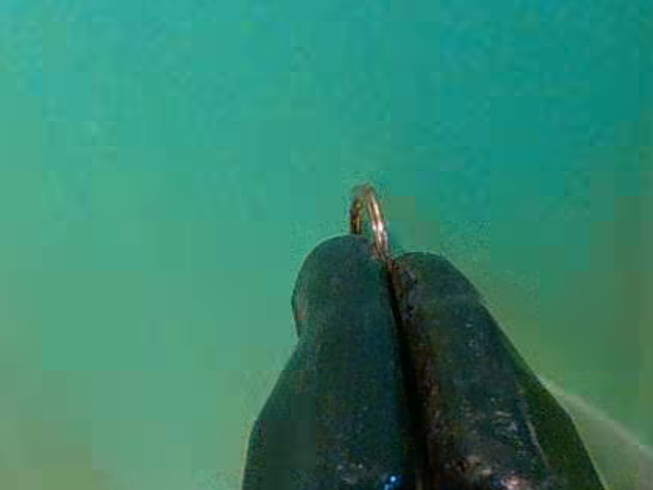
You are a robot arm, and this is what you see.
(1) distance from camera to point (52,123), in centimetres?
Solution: 17.1 cm
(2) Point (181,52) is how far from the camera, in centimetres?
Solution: 13.5 cm
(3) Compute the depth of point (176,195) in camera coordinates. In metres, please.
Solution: 0.158 m
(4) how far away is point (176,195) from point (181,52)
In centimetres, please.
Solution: 3.8 cm
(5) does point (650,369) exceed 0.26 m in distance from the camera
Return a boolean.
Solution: false
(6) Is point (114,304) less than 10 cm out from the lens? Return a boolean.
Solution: false
